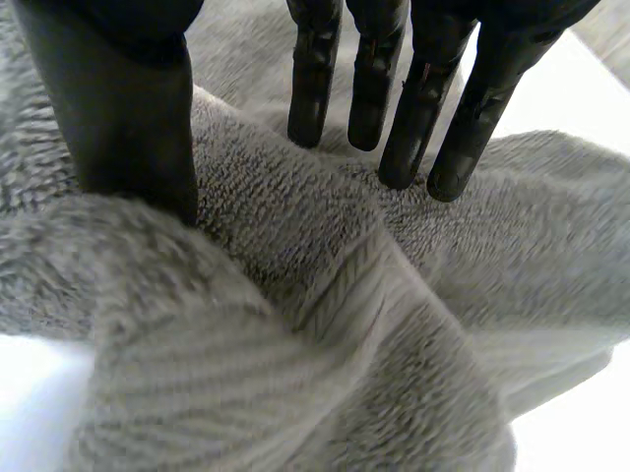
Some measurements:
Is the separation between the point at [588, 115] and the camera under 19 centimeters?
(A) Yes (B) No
B
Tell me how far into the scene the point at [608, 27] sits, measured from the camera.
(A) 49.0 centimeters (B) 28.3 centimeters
A
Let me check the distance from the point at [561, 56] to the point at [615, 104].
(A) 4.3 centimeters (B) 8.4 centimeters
B
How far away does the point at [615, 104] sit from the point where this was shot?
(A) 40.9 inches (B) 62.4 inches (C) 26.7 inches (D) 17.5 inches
D
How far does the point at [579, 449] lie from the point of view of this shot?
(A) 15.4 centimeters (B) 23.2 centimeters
B
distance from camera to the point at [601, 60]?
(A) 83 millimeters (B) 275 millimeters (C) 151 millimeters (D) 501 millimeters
D
